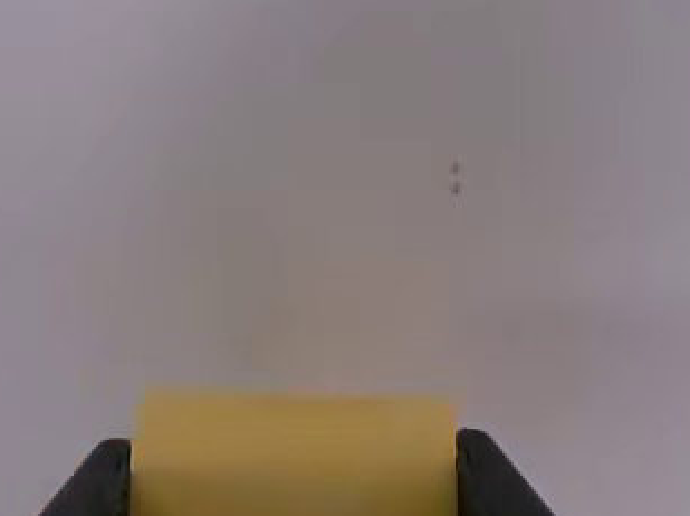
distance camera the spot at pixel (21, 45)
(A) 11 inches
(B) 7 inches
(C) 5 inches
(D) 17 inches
(C) 5 inches
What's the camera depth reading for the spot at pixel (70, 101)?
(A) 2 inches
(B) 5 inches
(B) 5 inches
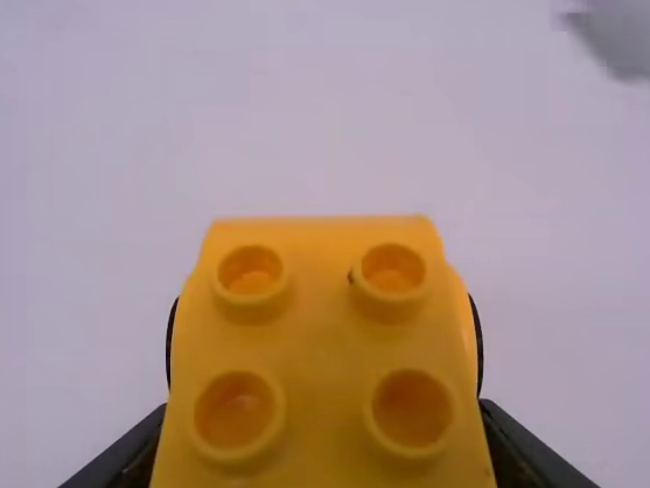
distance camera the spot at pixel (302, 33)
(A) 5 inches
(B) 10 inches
(B) 10 inches
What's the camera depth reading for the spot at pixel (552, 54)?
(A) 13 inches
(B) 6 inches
(A) 13 inches
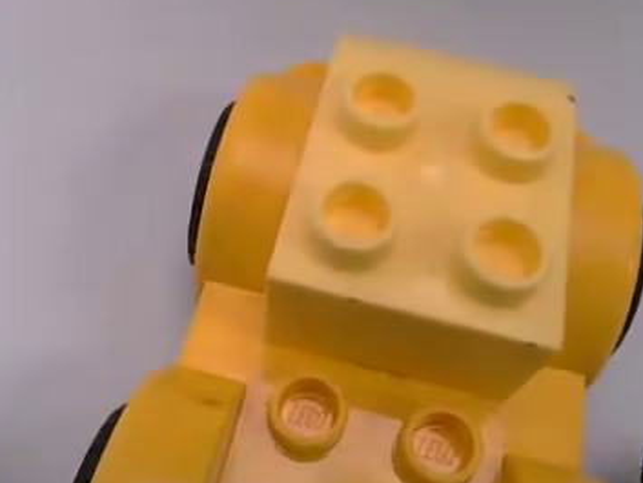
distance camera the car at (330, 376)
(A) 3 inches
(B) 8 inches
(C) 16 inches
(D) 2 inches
(A) 3 inches
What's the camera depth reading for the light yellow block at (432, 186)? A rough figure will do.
3 inches.
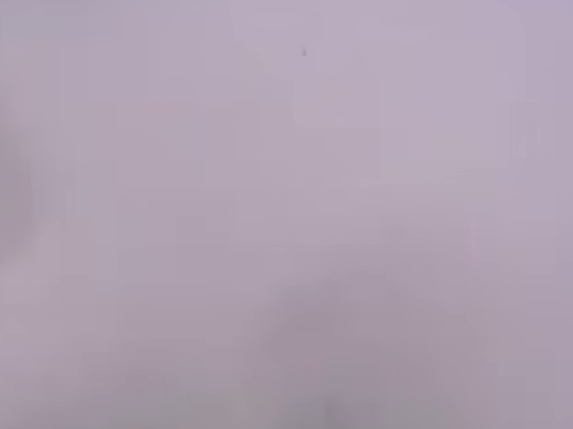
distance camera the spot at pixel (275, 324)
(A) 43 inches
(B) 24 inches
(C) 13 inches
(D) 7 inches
(D) 7 inches
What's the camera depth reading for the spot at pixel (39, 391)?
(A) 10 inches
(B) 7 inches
(B) 7 inches
